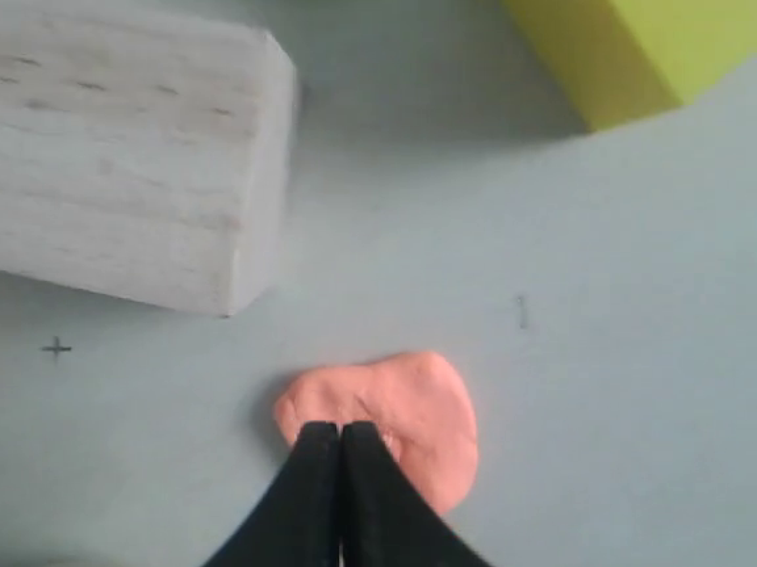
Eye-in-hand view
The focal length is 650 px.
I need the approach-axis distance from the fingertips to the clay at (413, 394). roughly 7.8 centimeters
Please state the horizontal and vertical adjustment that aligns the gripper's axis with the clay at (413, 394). right 2.4 centimeters, down 2.9 centimeters
